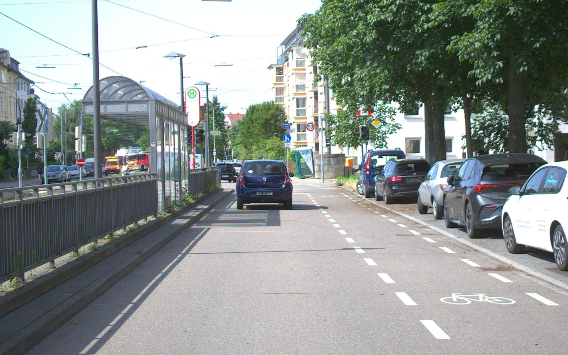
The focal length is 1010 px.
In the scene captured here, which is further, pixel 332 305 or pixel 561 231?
pixel 561 231

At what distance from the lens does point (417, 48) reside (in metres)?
30.8

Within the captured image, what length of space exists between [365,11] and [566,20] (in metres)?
5.73

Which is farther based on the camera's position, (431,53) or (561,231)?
(431,53)

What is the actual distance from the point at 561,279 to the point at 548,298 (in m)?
1.79

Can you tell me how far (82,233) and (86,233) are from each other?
0.82 ft

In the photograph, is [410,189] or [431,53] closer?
[431,53]

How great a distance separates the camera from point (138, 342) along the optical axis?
338 inches

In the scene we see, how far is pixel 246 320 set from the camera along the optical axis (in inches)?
381

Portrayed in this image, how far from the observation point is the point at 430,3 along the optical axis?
28218 millimetres

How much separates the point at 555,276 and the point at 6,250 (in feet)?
23.8

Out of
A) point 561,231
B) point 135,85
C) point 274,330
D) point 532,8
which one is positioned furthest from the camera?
point 135,85

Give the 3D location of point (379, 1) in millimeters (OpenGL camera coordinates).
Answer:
(2853, 4992, -29614)

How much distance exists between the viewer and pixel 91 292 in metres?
10.9

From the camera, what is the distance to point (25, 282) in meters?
9.84

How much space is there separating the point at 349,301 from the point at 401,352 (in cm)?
292

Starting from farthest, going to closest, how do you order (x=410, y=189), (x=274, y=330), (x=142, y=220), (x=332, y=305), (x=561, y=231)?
(x=410, y=189), (x=142, y=220), (x=561, y=231), (x=332, y=305), (x=274, y=330)

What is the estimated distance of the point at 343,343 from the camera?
27.9 ft

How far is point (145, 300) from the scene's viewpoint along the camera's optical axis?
1106 centimetres

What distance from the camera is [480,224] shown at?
740 inches

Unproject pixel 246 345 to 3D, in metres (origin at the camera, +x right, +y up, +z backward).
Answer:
(-0.29, -1.40, -8.34)

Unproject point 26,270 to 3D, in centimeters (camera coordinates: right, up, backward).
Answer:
(-249, -94, -987)

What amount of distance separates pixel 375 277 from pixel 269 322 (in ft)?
12.8
